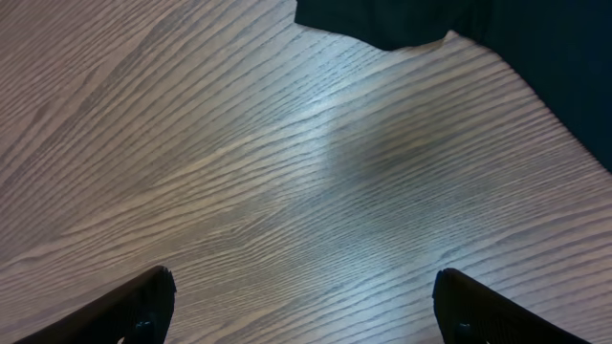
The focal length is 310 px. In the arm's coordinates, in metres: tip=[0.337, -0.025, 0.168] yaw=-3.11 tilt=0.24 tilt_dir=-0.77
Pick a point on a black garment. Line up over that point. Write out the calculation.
Black garment: at (549, 34)
Spot straight below the gripper: (339, 159)
Error right in the image ≈ 0.140 m
Error up in the image ≈ 0.095 m
Image right, in the arm's axes = (cos(yaw), sin(yaw)) = (cos(-3.11), sin(-3.11)) = (-1.000, -0.032)
Image up, in the arm's axes = (-sin(yaw), cos(yaw)) = (0.032, -1.000)
Move = error right × image right + error up × image up = 0.140 × (-1.000, -0.032) + 0.095 × (0.032, -1.000) = (-0.137, -0.099) m
New position = tip + move = (0.337, -0.025) + (-0.137, -0.099) = (0.200, -0.124) m
Length of the move = √((-0.137)² + (-0.099)²) = 0.169 m
Lined up to begin with (within 0.02 m)? 0.169 ≥ 0.02, so no
